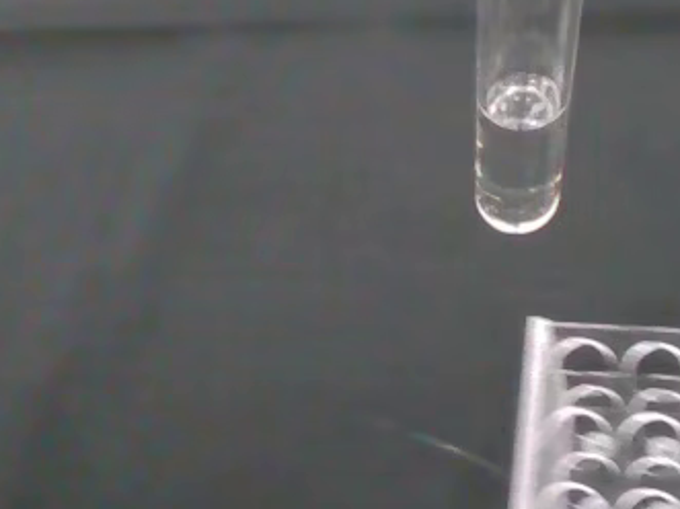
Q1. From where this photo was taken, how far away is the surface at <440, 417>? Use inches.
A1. approximately 18.9 inches

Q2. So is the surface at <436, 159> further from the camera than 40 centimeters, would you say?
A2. yes

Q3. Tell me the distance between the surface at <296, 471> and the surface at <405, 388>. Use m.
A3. approximately 0.052 meters

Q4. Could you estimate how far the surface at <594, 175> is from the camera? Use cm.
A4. approximately 51.7 centimeters

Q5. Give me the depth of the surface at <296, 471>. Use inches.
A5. approximately 19.0 inches

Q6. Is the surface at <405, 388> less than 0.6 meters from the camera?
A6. yes

